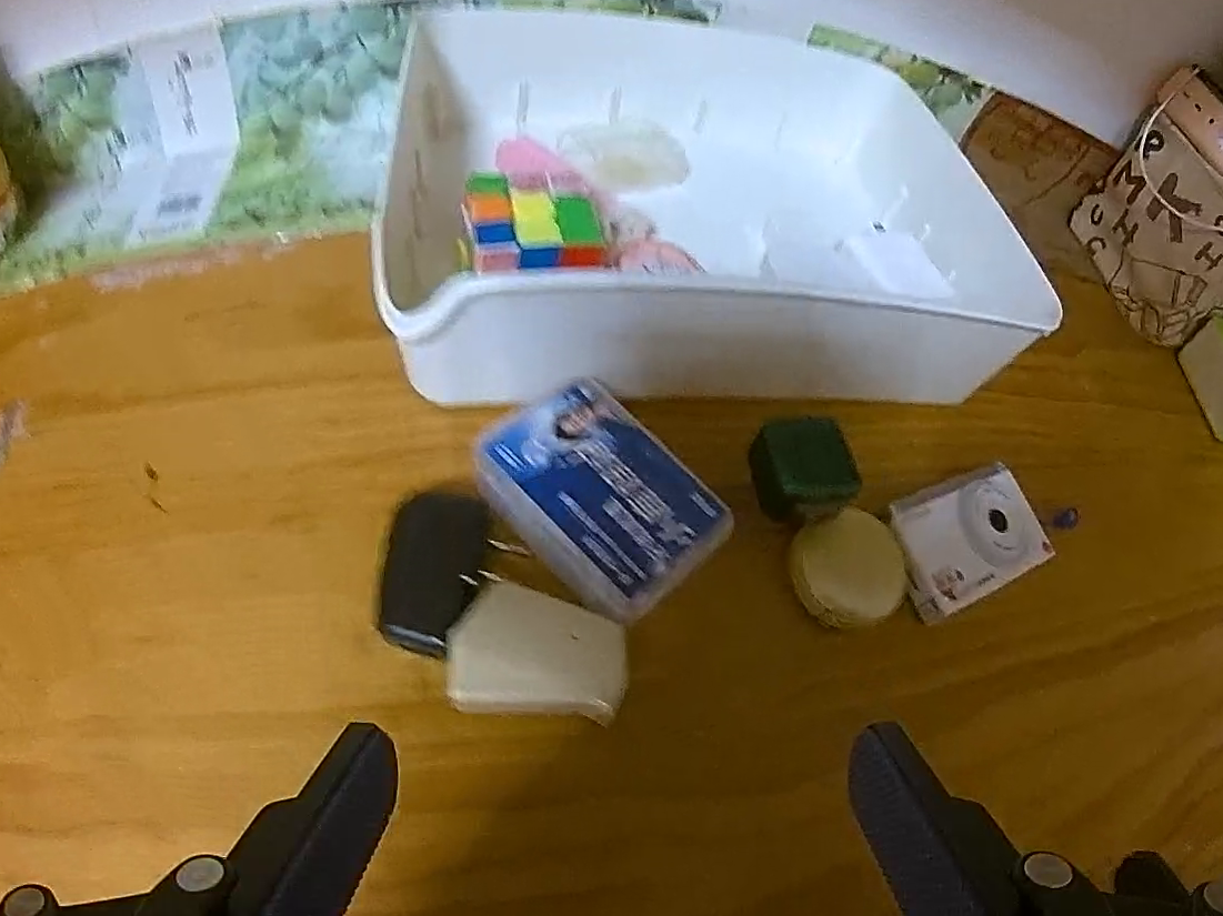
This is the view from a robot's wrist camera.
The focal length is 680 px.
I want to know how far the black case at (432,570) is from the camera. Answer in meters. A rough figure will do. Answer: 0.23m
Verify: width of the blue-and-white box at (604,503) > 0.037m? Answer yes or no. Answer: yes
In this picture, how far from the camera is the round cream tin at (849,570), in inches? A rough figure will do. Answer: 10in
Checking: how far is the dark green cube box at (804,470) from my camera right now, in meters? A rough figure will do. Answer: 0.25m
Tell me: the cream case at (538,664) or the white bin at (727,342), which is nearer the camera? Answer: the cream case
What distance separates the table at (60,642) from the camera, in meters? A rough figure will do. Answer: 0.21m
